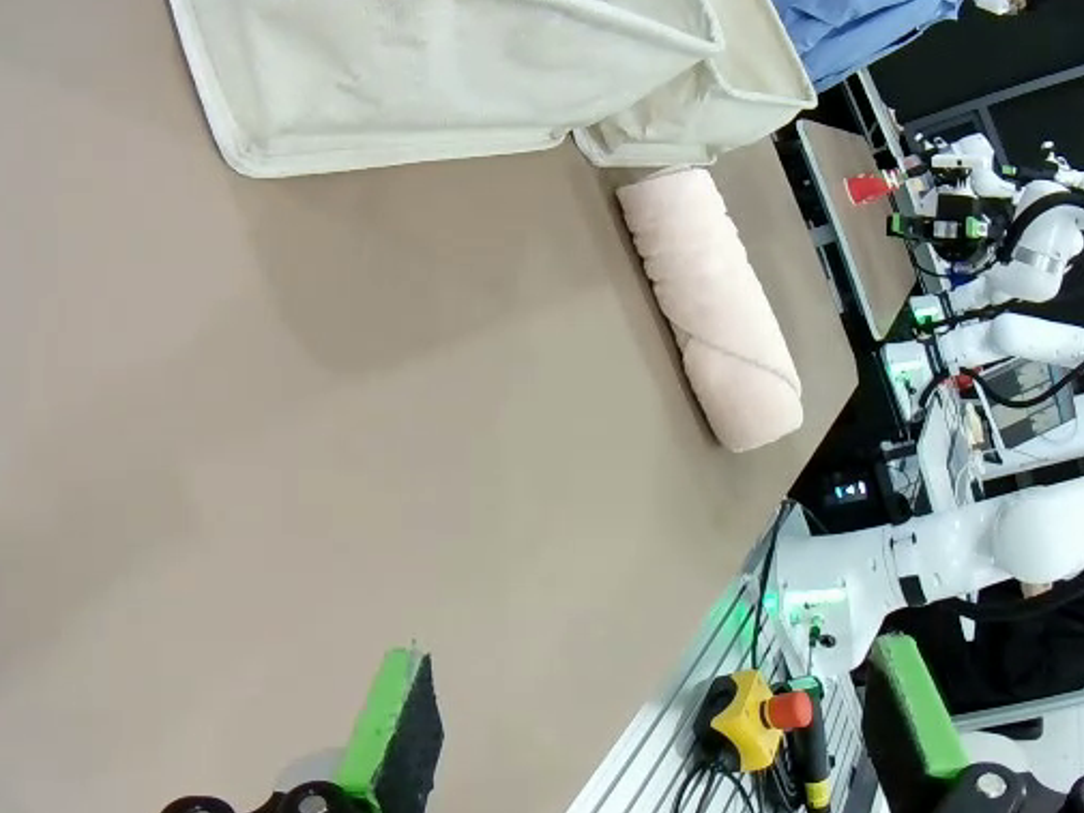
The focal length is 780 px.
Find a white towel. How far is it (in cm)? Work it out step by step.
Position in the image: (707, 286)
Edges: (663, 175), (769, 442)
Span in pixels = √((769 − 663)² + (442 − 175)²) = 287 px
Actual span ≈ 20.9 cm
Distance = focal length × actual span ÷ span in pixels = 780 × 20.9 ÷ 287 = 56.8 cm
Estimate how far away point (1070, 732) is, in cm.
273.4
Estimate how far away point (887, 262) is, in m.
2.334
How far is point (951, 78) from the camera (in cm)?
397.9
